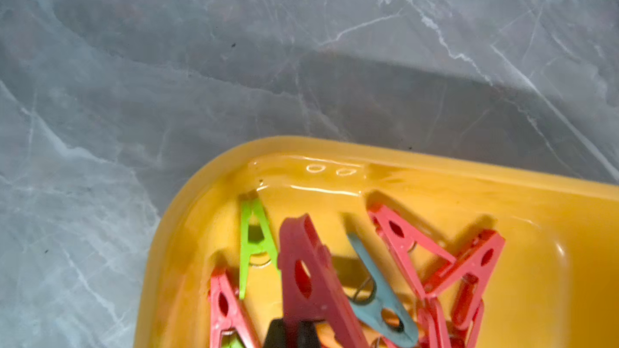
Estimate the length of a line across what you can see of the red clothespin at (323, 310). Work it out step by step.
Actual size ≈ 2.1 cm
Opposite edges: (287, 326), (348, 300)
Size in pixels = sqrt((348 - 287)^2 + (326 - 300)^2) = 66 px
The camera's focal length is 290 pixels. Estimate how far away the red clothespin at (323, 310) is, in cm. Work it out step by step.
Distance = focal length * actual size / size in pixels = 290 * 2.1 / 66 = 9.2 cm
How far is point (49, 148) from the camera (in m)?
0.158
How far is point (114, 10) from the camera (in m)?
0.163
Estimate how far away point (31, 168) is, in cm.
15.7
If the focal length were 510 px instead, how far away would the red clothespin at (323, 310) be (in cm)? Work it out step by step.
Distance = focal length * actual size / size in pixels = 510 * 2.1 / 66 = 16.2 cm
